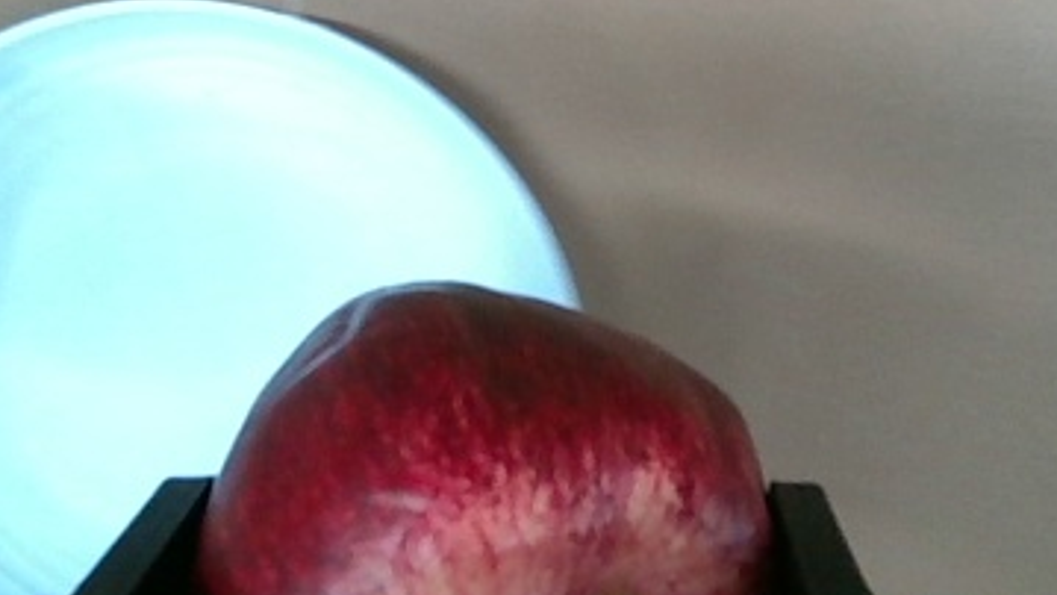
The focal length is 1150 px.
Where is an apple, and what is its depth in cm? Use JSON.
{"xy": [484, 564], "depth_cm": 11.6}
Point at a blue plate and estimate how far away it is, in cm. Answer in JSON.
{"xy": [86, 237], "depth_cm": 29.5}
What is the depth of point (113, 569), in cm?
12.9
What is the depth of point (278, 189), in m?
0.294
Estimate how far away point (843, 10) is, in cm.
30.1
